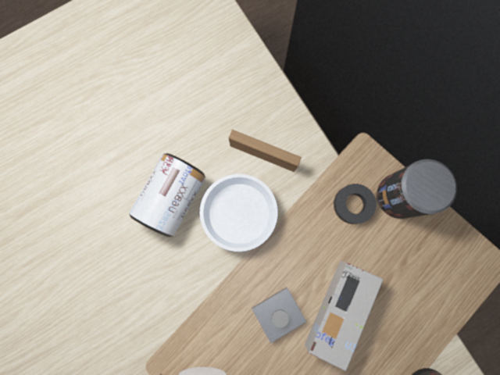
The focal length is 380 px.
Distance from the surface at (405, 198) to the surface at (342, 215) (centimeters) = 11
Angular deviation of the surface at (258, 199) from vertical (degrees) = 90
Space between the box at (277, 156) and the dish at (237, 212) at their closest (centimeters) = 4
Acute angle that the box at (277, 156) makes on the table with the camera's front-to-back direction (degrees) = 68
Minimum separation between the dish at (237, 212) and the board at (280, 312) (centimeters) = 8
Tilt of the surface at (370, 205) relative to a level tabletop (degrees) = 1
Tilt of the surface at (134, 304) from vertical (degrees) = 90
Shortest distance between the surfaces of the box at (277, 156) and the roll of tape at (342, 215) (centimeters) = 8
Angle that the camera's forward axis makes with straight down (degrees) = 9
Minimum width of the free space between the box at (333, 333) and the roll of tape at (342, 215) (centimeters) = 6
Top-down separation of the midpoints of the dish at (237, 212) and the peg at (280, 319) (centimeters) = 17
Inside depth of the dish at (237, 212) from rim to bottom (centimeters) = 3
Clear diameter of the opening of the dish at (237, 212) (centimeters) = 11
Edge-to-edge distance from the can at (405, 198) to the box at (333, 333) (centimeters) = 10
